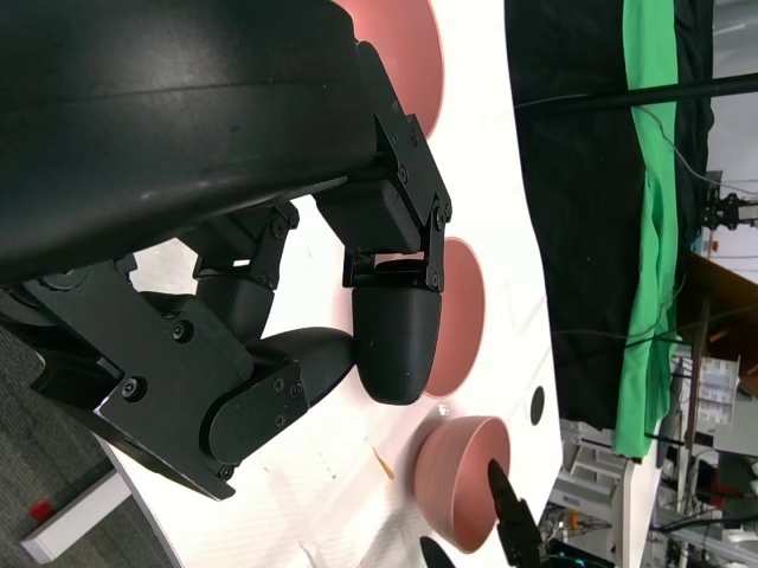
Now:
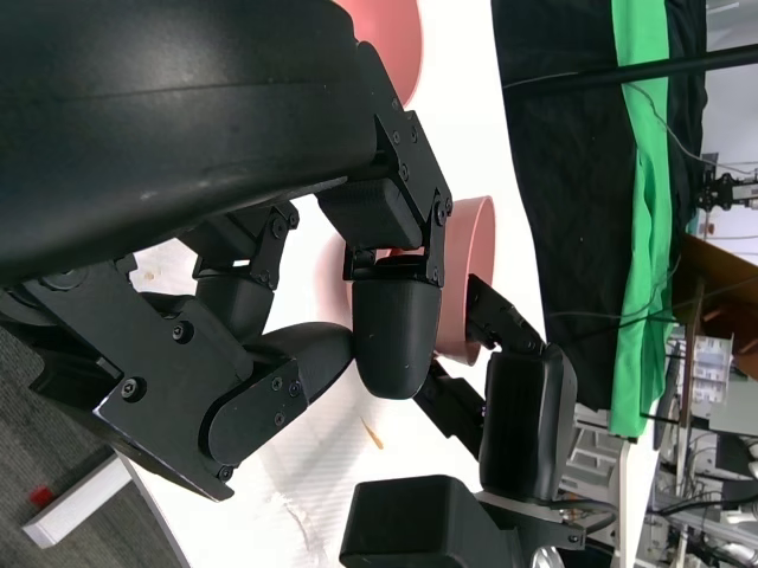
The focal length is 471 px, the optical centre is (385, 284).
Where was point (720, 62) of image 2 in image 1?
[725, 89]
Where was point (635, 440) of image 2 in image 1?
[639, 461]
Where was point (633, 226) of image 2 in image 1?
[640, 247]
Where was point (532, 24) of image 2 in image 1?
[543, 46]
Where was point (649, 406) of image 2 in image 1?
[653, 426]
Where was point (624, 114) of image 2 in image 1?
[634, 136]
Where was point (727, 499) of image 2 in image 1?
[729, 518]
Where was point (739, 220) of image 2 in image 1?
[744, 239]
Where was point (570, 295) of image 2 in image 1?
[576, 313]
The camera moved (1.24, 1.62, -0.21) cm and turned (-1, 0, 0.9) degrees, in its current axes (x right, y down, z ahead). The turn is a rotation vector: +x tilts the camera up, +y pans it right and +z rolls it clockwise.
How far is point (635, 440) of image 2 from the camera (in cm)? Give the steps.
Same point in image 1: (639, 461)
Lens distortion: small
With the camera's turn undone = (639, 461) rotated by (1, 0, -0.9) degrees = (640, 448)
Shift in y = 448 - 440 = 8 px, too small to triangulate
Estimated depth ≈ 112.3 cm
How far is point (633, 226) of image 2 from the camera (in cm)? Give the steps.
Same point in image 1: (640, 247)
Lens distortion: small
With the camera's turn undone = (640, 247) rotated by (1, 0, -0.9) degrees = (640, 235)
Shift in y = 235 - 226 = 9 px, too small to triangulate
Estimated depth ≈ 81.2 cm
